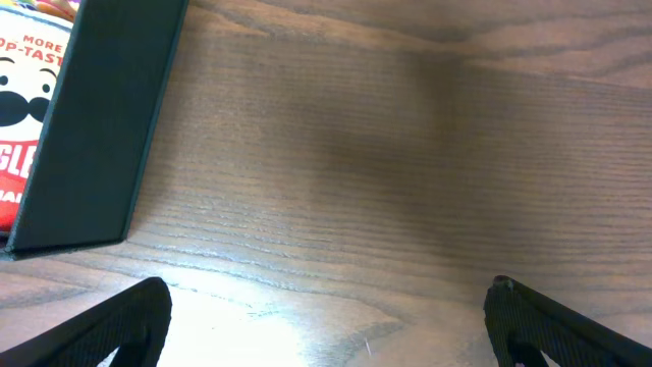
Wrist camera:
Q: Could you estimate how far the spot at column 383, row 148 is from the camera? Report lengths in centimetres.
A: about 22.2 centimetres
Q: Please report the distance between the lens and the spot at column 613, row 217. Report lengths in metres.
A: about 0.225 metres
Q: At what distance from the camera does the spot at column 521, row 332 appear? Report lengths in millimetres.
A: about 77 millimetres
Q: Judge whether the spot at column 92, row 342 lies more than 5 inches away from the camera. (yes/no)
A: no
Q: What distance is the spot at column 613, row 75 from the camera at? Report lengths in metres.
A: about 0.237 metres
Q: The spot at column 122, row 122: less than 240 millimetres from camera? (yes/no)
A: yes
